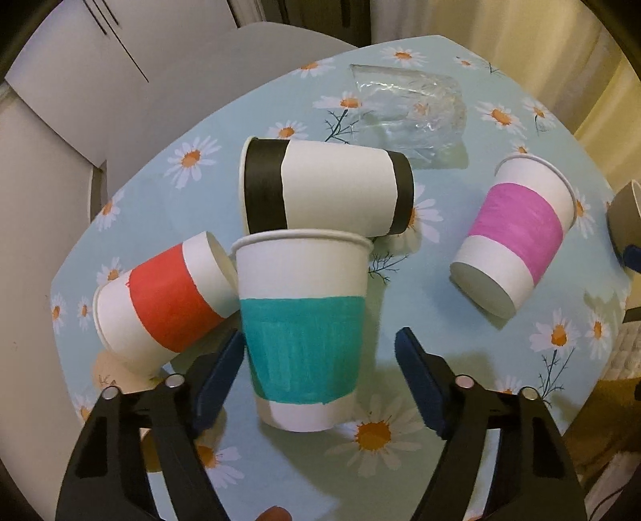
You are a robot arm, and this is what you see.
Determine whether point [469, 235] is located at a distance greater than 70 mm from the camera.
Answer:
Yes.
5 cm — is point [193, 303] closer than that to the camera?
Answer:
No.
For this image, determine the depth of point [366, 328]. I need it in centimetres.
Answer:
15.6 cm.
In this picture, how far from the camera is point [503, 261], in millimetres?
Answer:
104 mm.
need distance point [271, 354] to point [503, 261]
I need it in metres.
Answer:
0.123 m.
